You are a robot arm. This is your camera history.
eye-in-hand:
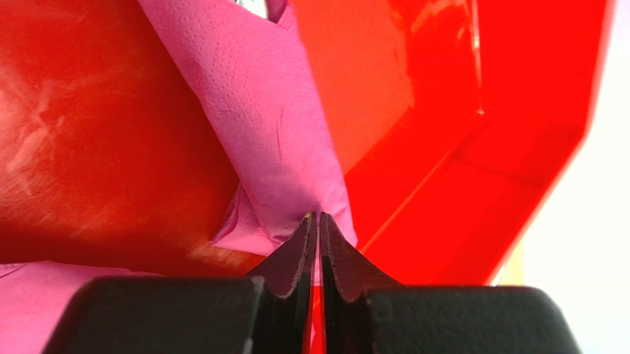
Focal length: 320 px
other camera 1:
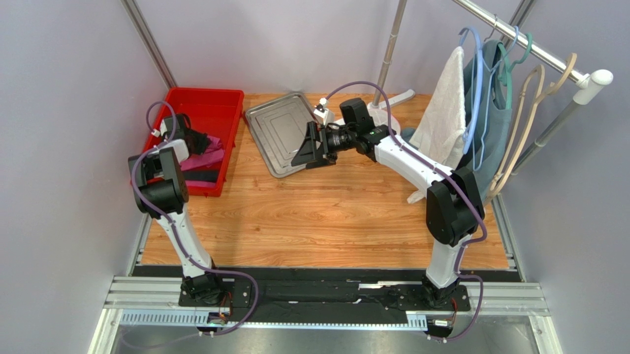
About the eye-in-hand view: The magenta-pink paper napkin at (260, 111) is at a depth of 120 millimetres.
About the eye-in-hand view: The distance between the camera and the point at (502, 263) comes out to 201 millimetres.
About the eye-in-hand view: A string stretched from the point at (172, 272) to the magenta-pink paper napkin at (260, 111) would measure 82 millimetres.
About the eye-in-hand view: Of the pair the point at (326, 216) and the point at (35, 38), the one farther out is the point at (326, 216).
